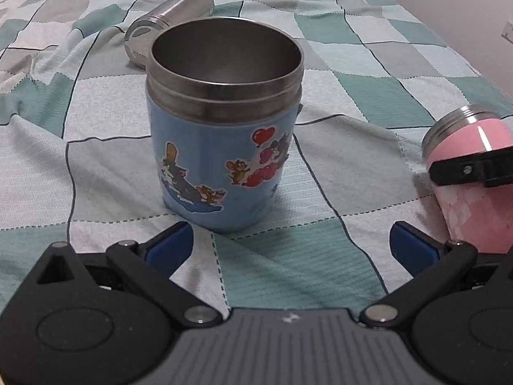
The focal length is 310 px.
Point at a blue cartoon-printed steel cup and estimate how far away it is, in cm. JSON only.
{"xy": [224, 137], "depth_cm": 13.1}
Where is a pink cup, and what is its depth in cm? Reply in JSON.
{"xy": [494, 217], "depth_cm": 16.2}
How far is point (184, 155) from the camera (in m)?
0.139
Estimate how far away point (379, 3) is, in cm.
65.2
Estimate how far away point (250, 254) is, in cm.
17.4
